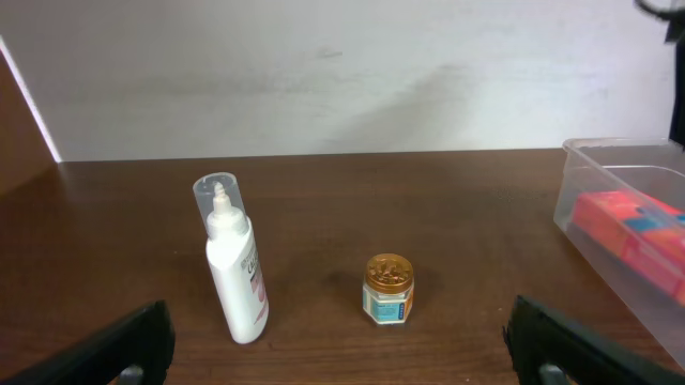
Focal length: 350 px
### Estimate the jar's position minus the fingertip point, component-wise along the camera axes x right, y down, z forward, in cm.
3.7, 3.5, 18.8

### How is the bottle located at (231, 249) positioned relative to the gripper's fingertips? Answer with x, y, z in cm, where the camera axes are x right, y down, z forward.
-7.7, 0.5, 14.5

